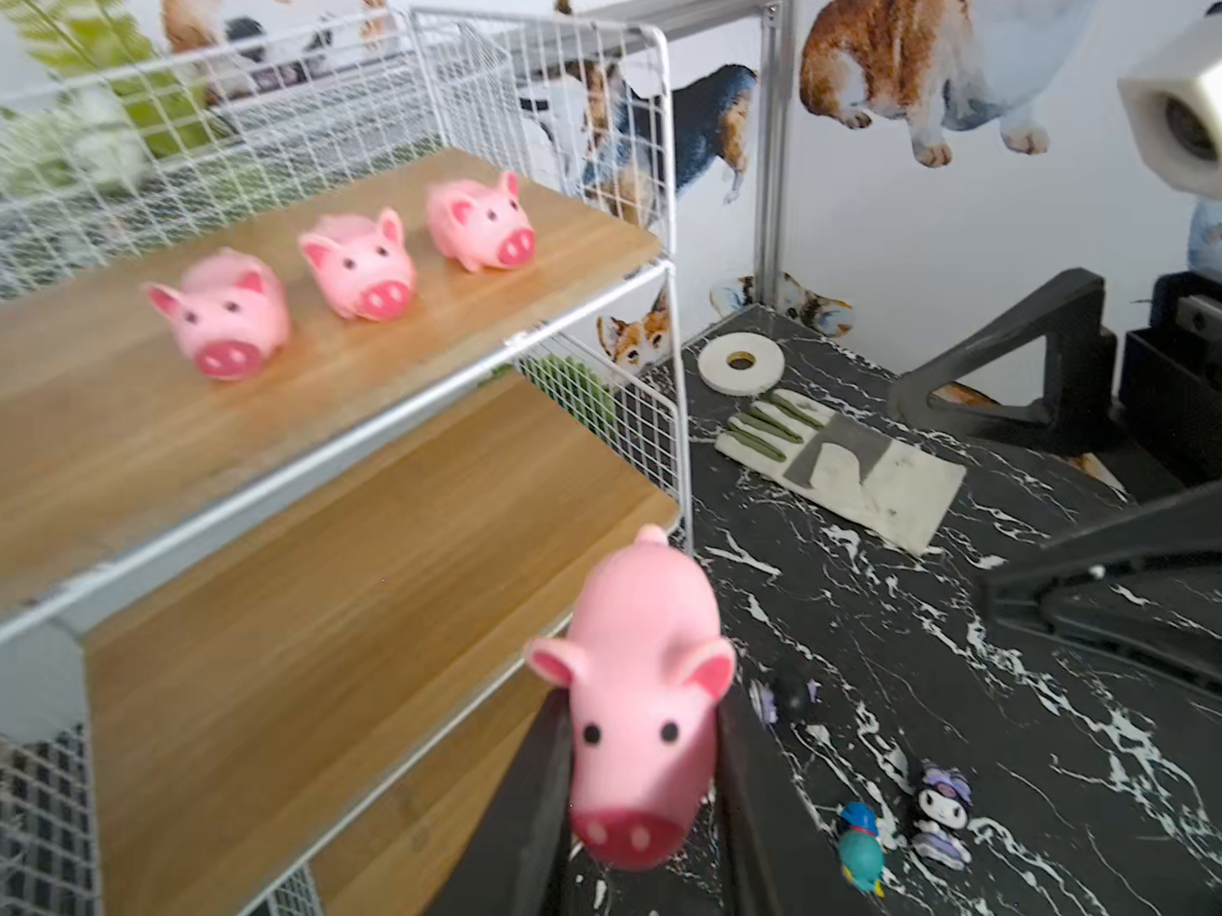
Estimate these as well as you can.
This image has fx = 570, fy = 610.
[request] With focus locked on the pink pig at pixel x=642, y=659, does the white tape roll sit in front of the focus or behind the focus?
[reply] behind the focus
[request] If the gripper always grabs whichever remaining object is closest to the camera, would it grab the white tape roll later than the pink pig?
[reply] yes
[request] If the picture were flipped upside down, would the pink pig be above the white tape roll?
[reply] yes
